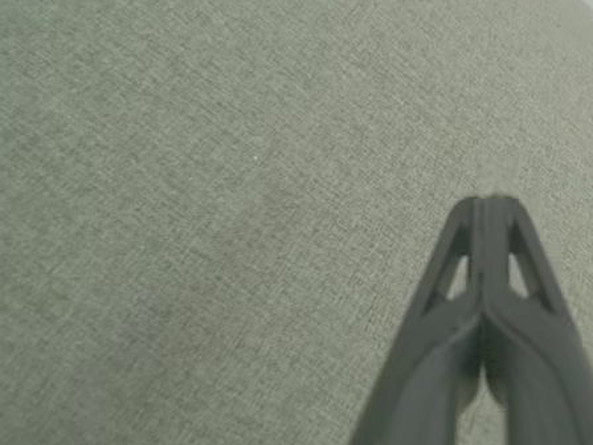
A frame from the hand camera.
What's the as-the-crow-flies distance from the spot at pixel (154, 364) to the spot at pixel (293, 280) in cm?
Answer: 4 cm
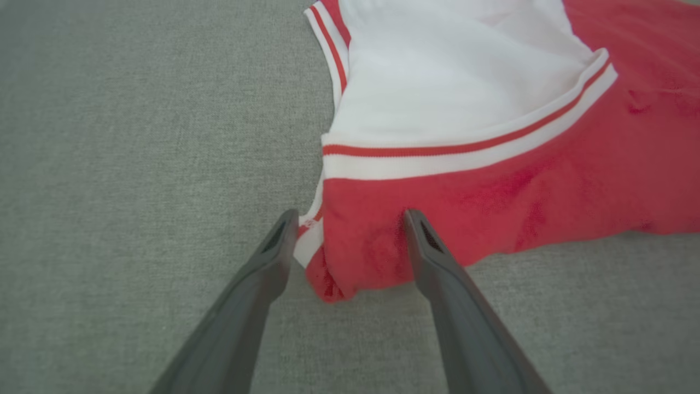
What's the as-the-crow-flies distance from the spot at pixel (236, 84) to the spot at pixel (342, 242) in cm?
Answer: 10 cm
